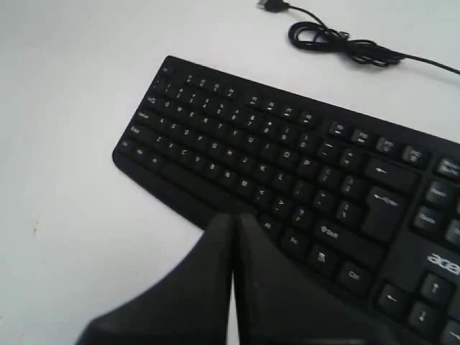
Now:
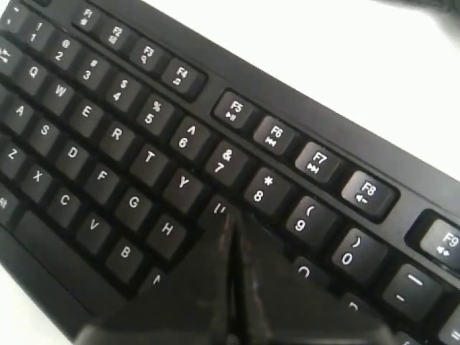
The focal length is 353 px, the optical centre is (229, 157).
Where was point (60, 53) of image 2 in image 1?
[179, 94]
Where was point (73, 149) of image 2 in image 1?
[186, 131]
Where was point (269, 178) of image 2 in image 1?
[270, 122]
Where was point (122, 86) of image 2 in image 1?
[206, 101]
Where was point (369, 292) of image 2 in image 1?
[311, 154]
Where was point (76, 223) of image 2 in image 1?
[189, 160]
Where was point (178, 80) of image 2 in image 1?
[230, 94]
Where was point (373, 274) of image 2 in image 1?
[312, 147]
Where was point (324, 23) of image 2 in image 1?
[291, 65]
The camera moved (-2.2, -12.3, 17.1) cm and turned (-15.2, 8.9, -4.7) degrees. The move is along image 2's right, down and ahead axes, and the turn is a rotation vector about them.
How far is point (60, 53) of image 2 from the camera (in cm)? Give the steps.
Match in image 1: (179, 94)
Lens distortion: small
Without the rotation = (179, 94) rotated by (15.2, -8.9, 4.7) degrees = (124, -22)
Disparity in y = -22 - 53 = -75 px
Pixels from centre = -22 - 157 = -179 px
Depth = (focal length * move down - pixels from centre * move ahead) / disparity = (353 * (-12.3) - (-179) * 17.1) / (-75) = (-4341.9 - (-3060.9)) / (-75) = -1281 / (-75) = 17.1 cm
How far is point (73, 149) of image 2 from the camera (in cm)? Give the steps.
Match in image 1: (186, 131)
Lens distortion: small
Without the rotation = (186, 131) rotated by (15.2, -8.9, 4.7) degrees = (131, 24)
Disparity in y = 24 - 149 = -125 px
Pixels from centre = 24 - 157 = -133 px
Depth = (focal length * move down - pixels from centre * move ahead) / disparity = (353 * (-12.3) - (-133) * 17.1) / (-125) = (-4341.9 - (-2274.3)) / (-125) = -2067.6 / (-125) = 16.5 cm
